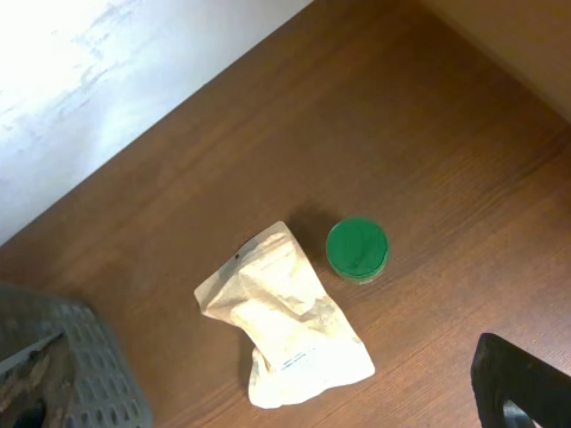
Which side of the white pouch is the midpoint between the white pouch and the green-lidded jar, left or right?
right
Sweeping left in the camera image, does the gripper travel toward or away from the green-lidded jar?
away from
